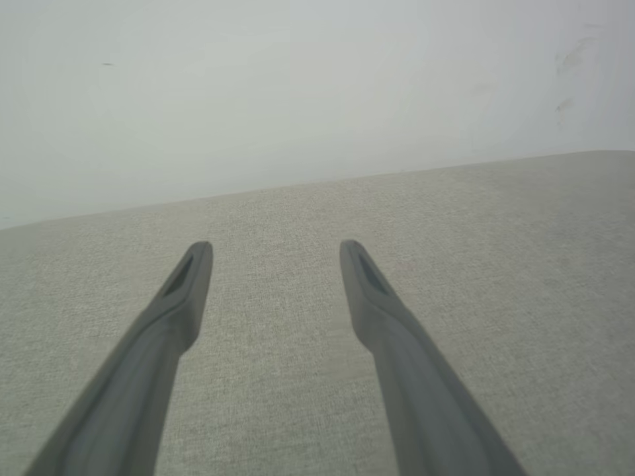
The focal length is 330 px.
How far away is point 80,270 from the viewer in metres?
0.288

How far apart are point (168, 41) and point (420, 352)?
573mm

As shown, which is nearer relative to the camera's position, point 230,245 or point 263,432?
point 263,432

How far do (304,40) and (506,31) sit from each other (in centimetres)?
37.2

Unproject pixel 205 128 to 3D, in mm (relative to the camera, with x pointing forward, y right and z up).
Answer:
(551, -197, 193)

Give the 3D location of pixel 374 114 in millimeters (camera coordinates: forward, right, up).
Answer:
(612, 105, 232)

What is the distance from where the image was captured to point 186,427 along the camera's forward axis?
176 millimetres

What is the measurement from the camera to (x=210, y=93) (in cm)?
52.2

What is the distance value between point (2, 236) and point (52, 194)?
0.218 meters

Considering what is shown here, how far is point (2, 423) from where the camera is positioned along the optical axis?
171mm

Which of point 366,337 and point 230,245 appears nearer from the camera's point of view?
point 366,337

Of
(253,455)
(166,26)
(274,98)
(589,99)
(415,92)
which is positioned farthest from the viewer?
(589,99)

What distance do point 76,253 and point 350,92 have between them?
0.494 meters

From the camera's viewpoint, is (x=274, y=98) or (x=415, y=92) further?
(x=415, y=92)

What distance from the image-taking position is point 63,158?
0.517 meters

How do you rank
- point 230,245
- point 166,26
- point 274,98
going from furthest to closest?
1. point 274,98
2. point 166,26
3. point 230,245

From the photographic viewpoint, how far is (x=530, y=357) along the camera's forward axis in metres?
0.210

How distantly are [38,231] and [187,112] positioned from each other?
29.1cm

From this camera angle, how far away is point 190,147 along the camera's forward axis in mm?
562

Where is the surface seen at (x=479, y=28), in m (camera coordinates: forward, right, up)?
(0.574, 0.287, 0.370)

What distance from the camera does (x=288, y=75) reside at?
1.764ft

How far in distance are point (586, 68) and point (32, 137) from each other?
1055 mm

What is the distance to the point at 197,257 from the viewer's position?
0.093 meters
